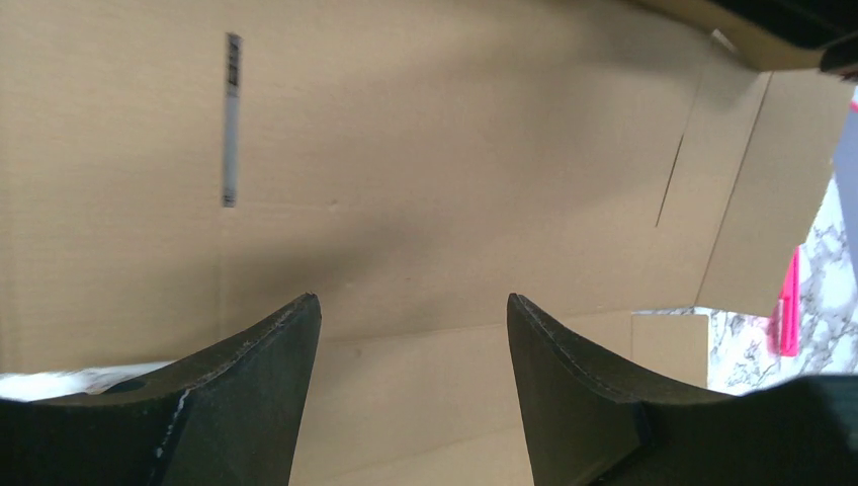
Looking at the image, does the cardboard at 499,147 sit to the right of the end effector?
Yes.
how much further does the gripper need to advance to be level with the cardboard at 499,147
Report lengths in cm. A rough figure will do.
10
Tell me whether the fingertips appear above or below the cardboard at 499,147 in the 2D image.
Below.
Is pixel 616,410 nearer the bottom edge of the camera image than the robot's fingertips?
Yes.
